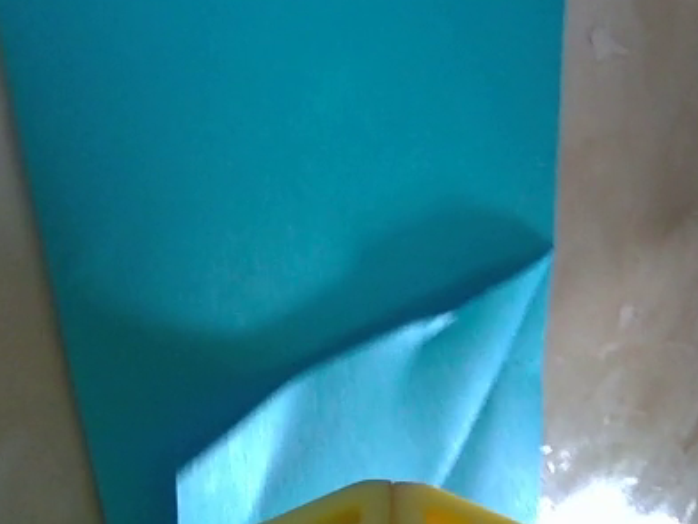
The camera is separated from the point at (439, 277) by 0.123 m.
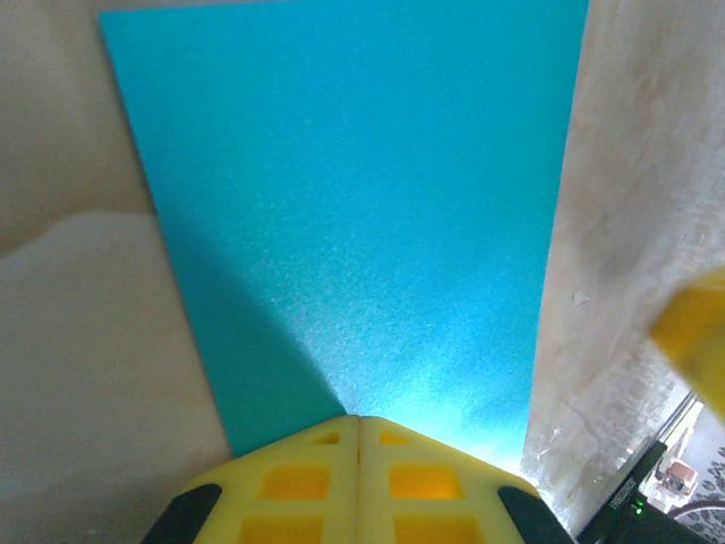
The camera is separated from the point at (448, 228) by 0.094 m.
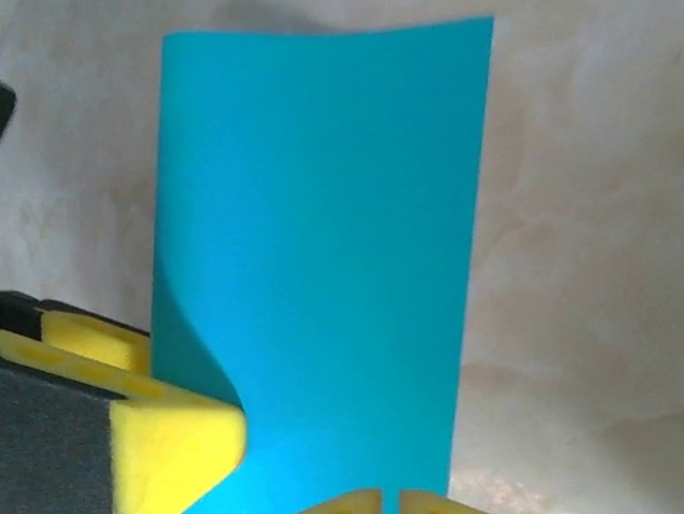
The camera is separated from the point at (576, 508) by 0.102 m.
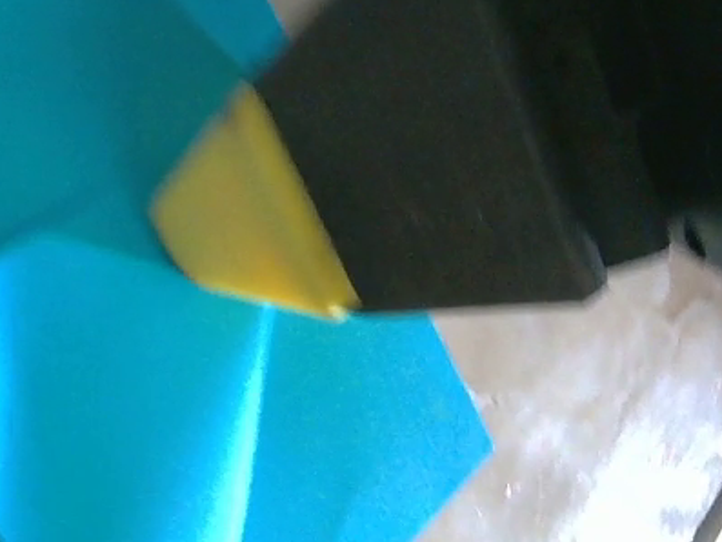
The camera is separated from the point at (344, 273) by 0.100 m.
